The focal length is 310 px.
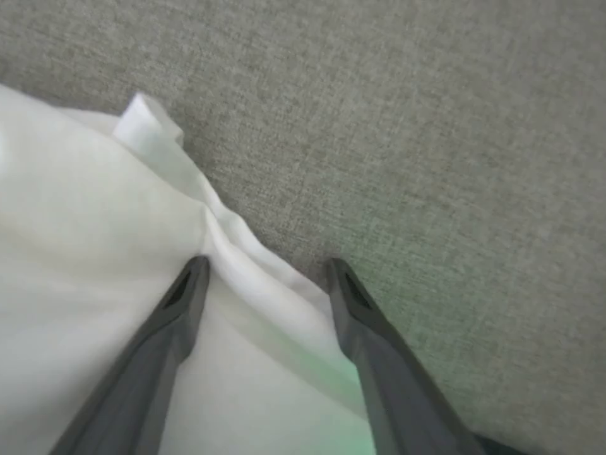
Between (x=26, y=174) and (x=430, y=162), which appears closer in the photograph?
(x=26, y=174)

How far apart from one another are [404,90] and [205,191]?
6.7 cm

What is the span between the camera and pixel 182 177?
0.09 m

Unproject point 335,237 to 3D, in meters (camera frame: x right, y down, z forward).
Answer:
(0.010, 0.003, 0.099)

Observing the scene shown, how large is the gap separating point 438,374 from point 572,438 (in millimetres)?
72

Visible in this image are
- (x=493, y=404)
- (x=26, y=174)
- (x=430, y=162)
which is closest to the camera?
(x=26, y=174)

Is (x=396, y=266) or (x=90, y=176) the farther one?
(x=396, y=266)

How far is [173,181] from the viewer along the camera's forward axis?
8.7cm

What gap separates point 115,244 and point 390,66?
0.319ft

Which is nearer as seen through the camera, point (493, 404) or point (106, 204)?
point (106, 204)

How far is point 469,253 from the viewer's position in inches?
4.24

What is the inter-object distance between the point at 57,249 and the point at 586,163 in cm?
17.0

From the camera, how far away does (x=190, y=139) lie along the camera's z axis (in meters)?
0.09

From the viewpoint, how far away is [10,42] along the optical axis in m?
0.07

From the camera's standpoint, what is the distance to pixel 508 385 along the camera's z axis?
12.1 centimetres

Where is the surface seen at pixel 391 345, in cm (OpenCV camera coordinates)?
(2.0, 2.7, 7.4)

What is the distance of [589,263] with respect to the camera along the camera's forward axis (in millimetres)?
115

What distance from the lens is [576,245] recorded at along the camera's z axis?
113 millimetres

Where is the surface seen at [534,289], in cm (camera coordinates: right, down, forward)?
(7.9, 2.1, 11.4)

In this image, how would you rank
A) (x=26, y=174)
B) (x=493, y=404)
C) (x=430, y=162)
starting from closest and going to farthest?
(x=26, y=174)
(x=430, y=162)
(x=493, y=404)

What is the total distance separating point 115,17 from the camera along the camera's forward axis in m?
0.08

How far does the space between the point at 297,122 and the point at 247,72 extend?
0.066 feet
